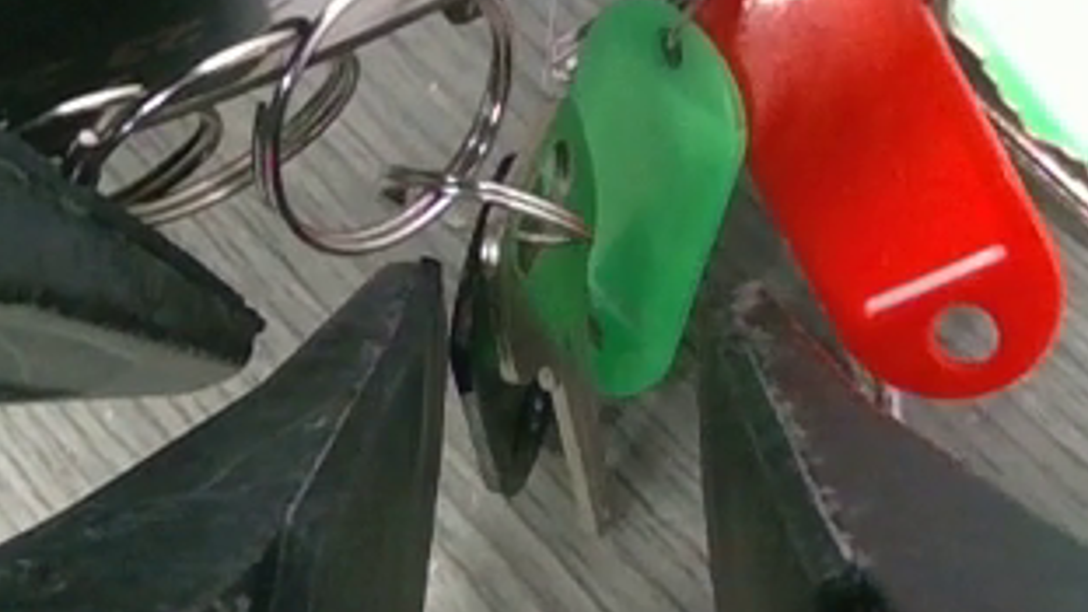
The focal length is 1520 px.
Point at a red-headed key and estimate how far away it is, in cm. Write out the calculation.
Location: (886, 180)
Opposite edges: (781, 228), (988, 118)
Span in pixels = sqrt((988 - 781)^2 + (228 - 118)^2) = 234 px
Real span: about 2.1 cm
Depth = focal length * real span / span in pixels = 1520 * 2.1 / 234 = 13.6 cm
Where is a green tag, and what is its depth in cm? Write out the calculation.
Location: (648, 131)
Opposite edges: (573, 351), (688, 21)
Span in pixels = sqrt((688 - 573)^2 + (351 - 21)^2) = 349 px
Real span: about 3.3 cm
Depth = focal length * real span / span in pixels = 1520 * 3.3 / 349 = 14.4 cm
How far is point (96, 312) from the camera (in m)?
0.099
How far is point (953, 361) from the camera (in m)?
0.140
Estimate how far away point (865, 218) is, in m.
0.136
